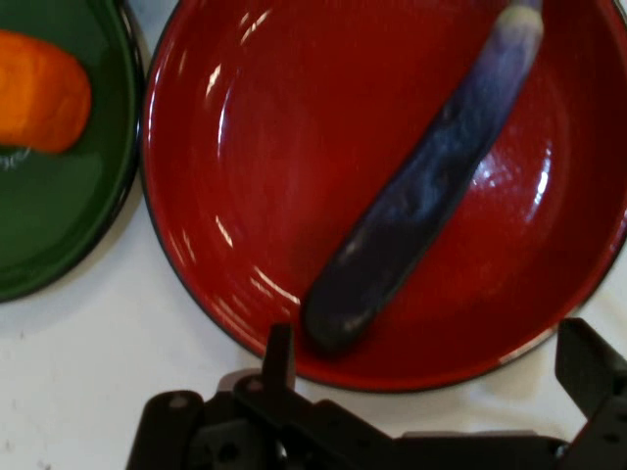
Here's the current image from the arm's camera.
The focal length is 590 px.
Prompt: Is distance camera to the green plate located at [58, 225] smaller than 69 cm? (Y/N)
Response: Y

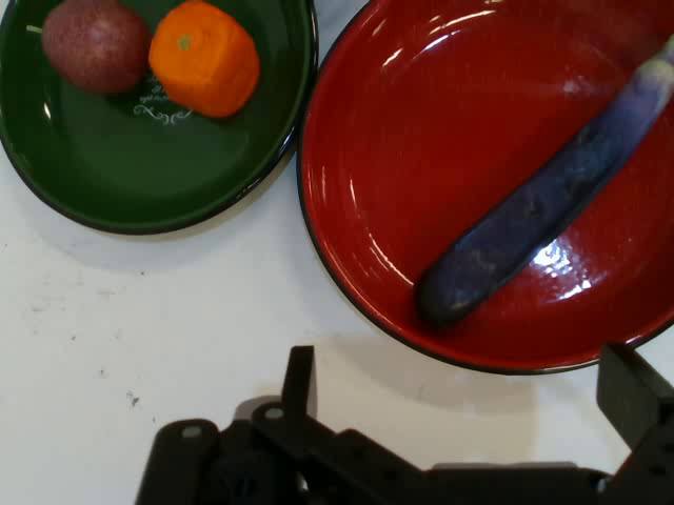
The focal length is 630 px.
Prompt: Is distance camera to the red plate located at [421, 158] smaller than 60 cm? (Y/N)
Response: Y

